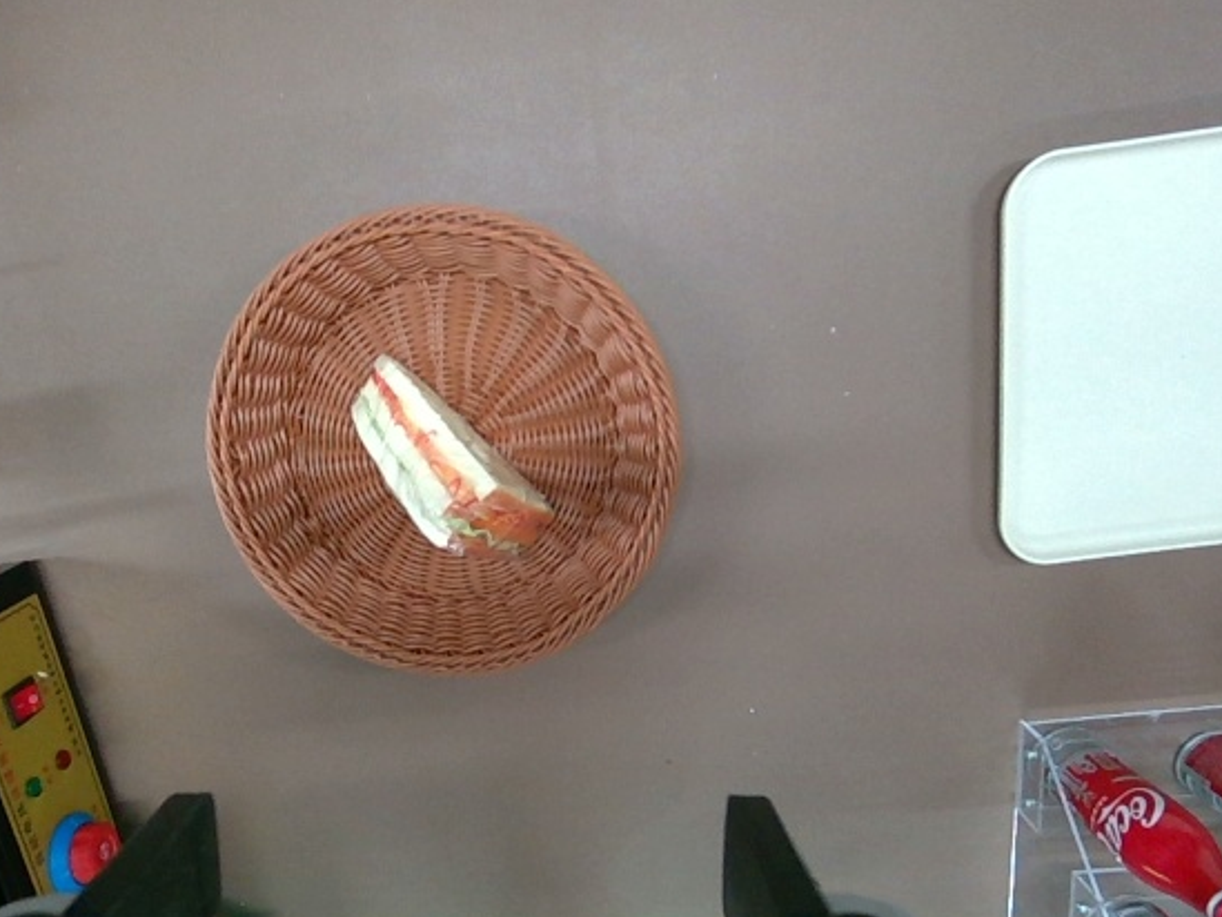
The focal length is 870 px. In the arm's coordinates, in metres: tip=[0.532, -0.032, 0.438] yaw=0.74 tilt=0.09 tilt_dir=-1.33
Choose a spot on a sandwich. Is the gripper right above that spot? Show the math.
Sandwich: at (448, 459)
Spot straight below the gripper: (546, 459)
Error right in the picture: about -0.052 m
Error up in the picture: about 0.014 m
Picture right, in the arm's axes = (cos(yaw), sin(yaw)) = (cos(0.74), sin(0.74)) = (0.738, 0.674)
Picture up, in the arm's axes = (-sin(yaw), cos(yaw)) = (-0.674, 0.738)
Move = error right * picture right + error up * picture up = -0.052 * (0.738, 0.674) + 0.014 * (-0.674, 0.738) = (-0.048, -0.025) m
Goal = tip + move = (0.532, -0.032) + (-0.048, -0.025) = (0.484, -0.057) m
Distance to move = sqrt((-0.048)^2 + (-0.025)^2) = 0.054 m
Lined up (within 0.02 m)? 0.054 >= 0.02, so no
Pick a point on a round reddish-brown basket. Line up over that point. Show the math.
Round reddish-brown basket: at (292, 544)
Spot straight below the gripper: (546, 459)
Error right in the picture: about -0.169 m
Error up in the picture: about -0.054 m
Picture right, in the arm's axes = (cos(yaw), sin(yaw)) = (cos(0.74), sin(0.74)) = (0.738, 0.674)
Picture up, in the arm's axes = (-sin(yaw), cos(yaw)) = (-0.674, 0.738)
Move = error right * picture right + error up * picture up = -0.169 * (0.738, 0.674) + (-0.054) * (-0.674, 0.738) = (-0.088, -0.154) m
Goal = tip + move = (0.532, -0.032) + (-0.088, -0.154) = (0.444, -0.186) m
Distance to move = sqrt((-0.088)^2 + (-0.154)^2) = 0.177 m
Lined up already (within 0.02 m)? 0.177 >= 0.02, so no
